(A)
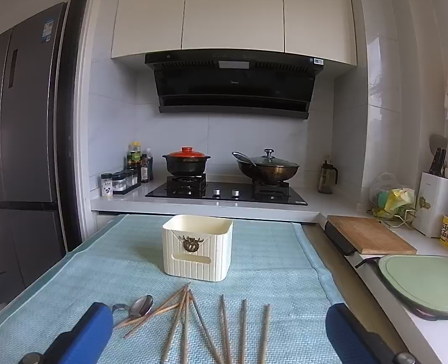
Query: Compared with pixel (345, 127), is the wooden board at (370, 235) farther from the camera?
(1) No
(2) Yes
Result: 1
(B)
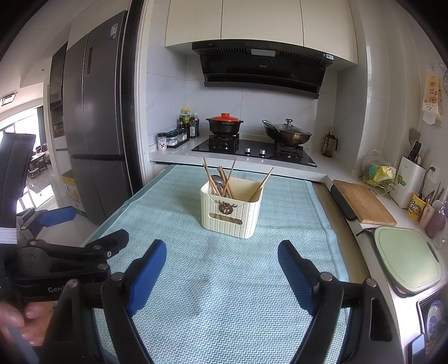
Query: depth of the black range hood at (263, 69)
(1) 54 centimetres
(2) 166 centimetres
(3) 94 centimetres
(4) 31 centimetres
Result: 3
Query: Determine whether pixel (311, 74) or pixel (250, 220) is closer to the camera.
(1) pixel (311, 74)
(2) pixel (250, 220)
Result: 2
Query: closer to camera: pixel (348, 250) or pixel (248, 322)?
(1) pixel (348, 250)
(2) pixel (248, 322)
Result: 2
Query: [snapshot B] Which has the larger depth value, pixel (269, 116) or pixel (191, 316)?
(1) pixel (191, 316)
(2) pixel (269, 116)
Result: 2
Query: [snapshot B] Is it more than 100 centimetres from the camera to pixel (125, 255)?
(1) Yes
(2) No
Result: 2
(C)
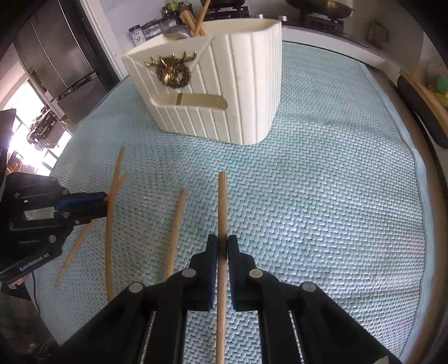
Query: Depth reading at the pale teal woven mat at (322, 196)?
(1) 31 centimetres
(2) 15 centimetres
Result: 2
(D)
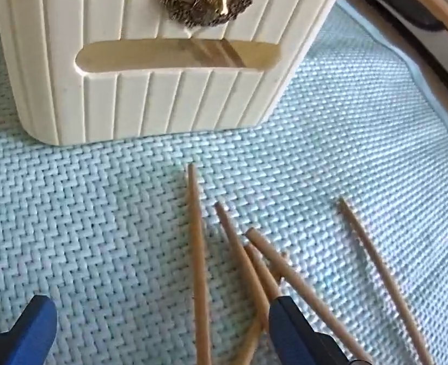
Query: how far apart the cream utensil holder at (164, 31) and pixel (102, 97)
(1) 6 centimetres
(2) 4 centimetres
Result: 2
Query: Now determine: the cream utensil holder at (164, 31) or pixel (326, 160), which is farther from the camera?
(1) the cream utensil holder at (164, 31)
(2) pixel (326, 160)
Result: 2
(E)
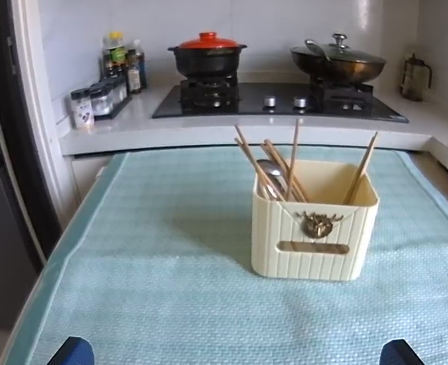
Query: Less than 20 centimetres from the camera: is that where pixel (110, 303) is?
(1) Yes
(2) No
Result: 2
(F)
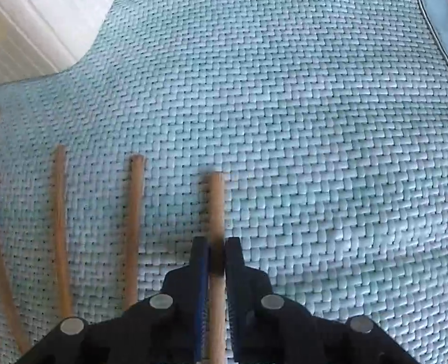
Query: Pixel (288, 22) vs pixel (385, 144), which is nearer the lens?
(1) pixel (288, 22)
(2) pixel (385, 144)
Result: 2
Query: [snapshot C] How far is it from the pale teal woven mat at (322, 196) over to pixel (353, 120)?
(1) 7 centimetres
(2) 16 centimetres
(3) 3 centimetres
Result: 2
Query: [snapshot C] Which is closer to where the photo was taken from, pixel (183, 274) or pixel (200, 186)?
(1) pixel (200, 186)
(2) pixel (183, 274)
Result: 2
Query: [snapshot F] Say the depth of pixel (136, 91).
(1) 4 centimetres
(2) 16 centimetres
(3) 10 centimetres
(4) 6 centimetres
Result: 2
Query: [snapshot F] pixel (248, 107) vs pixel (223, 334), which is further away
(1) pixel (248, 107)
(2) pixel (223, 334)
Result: 1
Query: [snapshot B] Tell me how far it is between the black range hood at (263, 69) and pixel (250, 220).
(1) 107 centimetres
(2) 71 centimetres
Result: 1
